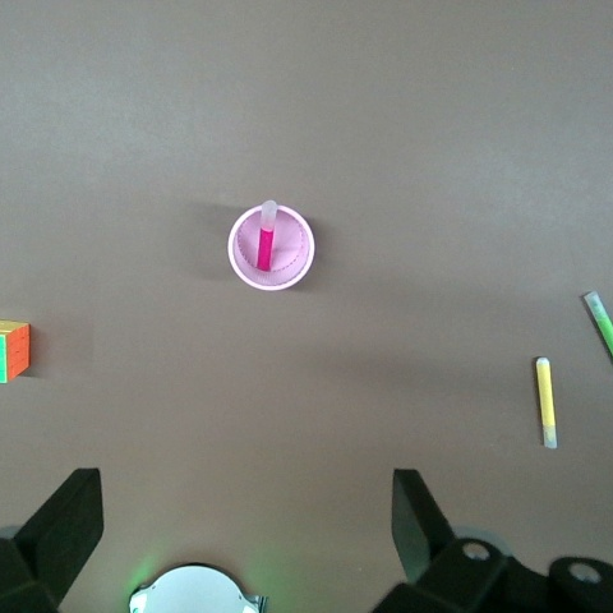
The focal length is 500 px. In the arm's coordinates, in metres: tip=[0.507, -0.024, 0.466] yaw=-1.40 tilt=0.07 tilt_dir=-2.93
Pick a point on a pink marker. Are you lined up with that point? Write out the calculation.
Pink marker: at (268, 210)
Spot straight below the gripper: (270, 301)
Offset right in the picture: about 0.004 m
Offset up in the picture: about 0.109 m
Picture right, in the arm's axes = (cos(yaw), sin(yaw)) = (cos(-1.40), sin(-1.40)) = (0.170, -0.985)
Picture up, in the arm's axes = (-sin(yaw), cos(yaw)) = (0.985, 0.170)
Move = offset right * picture right + offset up * picture up = 0.004 * (0.170, -0.985) + 0.109 * (0.985, 0.170) = (0.108, 0.015) m
New position = tip + move = (0.507, -0.024) + (0.108, 0.015) = (0.615, -0.009) m
Distance to move = sqrt(0.108^2 + 0.015^2) = 0.109 m
Lined up (within 0.02 m)? 0.109 >= 0.02, so no
